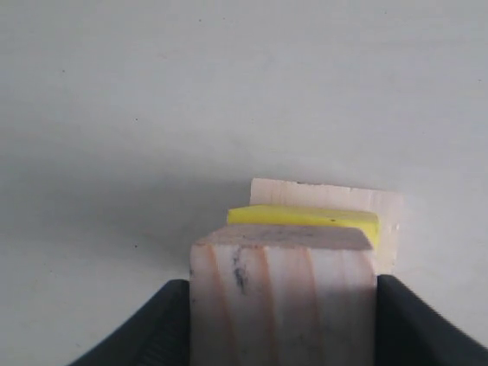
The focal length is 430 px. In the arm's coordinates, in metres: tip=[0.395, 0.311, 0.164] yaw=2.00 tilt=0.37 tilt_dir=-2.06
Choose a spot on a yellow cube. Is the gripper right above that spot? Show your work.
Yellow cube: pixel (303, 217)
Where the gripper would land: (280, 311)
Error right in the picture ≈ -0.002 m
Error up in the picture ≈ 0.020 m
Picture right, in the arm's axes = (cos(yaw), sin(yaw)) = (cos(2.00), sin(2.00)) = (-0.416, 0.909)
Picture up, in the arm's axes = (-sin(yaw), cos(yaw)) = (-0.909, -0.416)
Move = error right × picture right + error up × picture up = -0.002 × (-0.416, 0.909) + 0.020 × (-0.909, -0.416) = (-0.017, -0.010) m
Target = tip + move = (0.395, 0.311) + (-0.017, -0.010) = (0.378, 0.301) m
Length of the move = √((-0.017)² + (-0.010)²) = 0.01972 m
Lined up (within 0.02 m)? 0.01972 < 0.02, so yes
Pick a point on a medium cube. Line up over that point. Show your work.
Medium cube: pixel (284, 320)
Where the gripper would land: (280, 311)
Error right in the picture ≈ 0.003 m
Error up in the picture ≈ 0.001 m
Picture right, in the arm's axes = (cos(yaw), sin(yaw)) = (cos(2.00), sin(2.00)) = (-0.416, 0.909)
Picture up, in the arm's axes = (-sin(yaw), cos(yaw)) = (-0.909, -0.416)
Move = error right × picture right + error up × picture up = 0.003 × (-0.416, 0.909) + 0.001 × (-0.909, -0.416) = (-0.002, 0.002) m
Target = tip + move = (0.395, 0.311) + (-0.002, 0.002) = (0.393, 0.313) m
Length of the move = √((-0.002)² + 0.002²) = 0.003 m
Already lined up (within 0.02 m)? 0.003 < 0.02, so yes
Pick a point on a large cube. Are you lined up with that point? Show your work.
Large cube: pixel (390, 226)
Where the gripper would land: (280, 311)
Error right in the picture ≈ 0.035 m
Error up in the picture ≈ 0.011 m
Picture right, in the arm's axes = (cos(yaw), sin(yaw)) = (cos(2.00), sin(2.00)) = (-0.416, 0.909)
Picture up, in the arm's axes = (-sin(yaw), cos(yaw)) = (-0.909, -0.416)
Move = error right × picture right + error up × picture up = 0.035 × (-0.416, 0.909) + 0.011 × (-0.909, -0.416) = (-0.025, 0.027) m
Target = tip + move = (0.395, 0.311) + (-0.025, 0.027) = (0.370, 0.338) m
Length of the move = √((-0.025)² + 0.027²) = 0.037 m
Lined up (within 0.02 m)? 0.037 ≥ 0.02, so no
